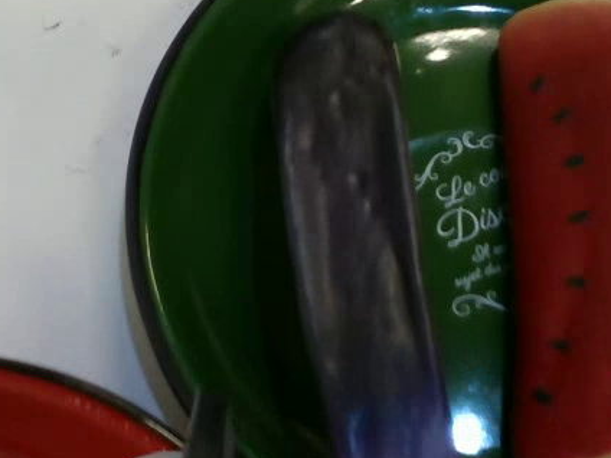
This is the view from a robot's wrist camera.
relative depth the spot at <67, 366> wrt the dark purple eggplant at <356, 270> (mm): 43
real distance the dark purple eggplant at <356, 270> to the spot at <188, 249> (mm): 63
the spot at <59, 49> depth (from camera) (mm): 309
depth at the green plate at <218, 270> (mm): 268
